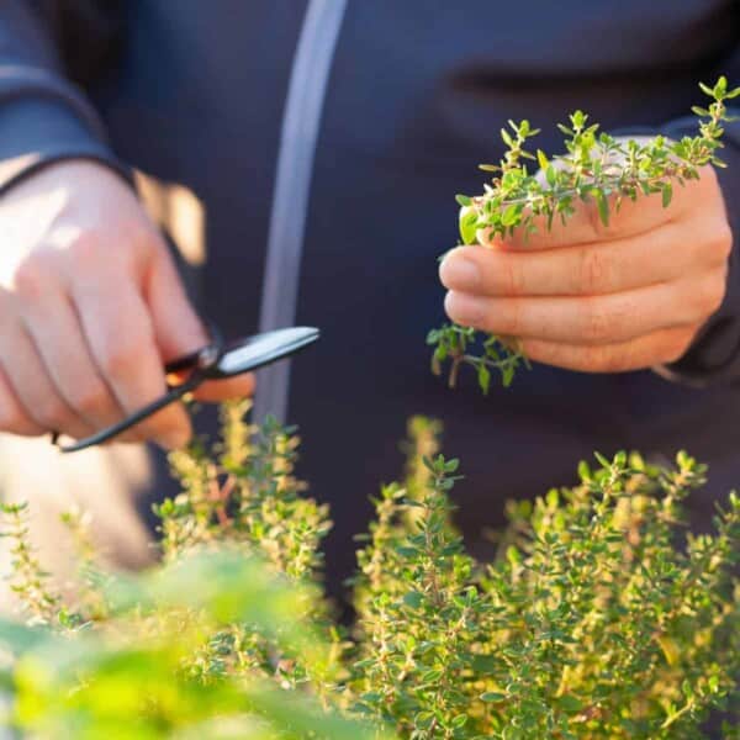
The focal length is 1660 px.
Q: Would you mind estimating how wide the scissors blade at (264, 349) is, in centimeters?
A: ~1.4 centimeters
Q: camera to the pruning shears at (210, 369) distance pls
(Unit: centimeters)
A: ~80.7 centimeters
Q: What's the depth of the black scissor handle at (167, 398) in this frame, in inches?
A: ~30.8 inches
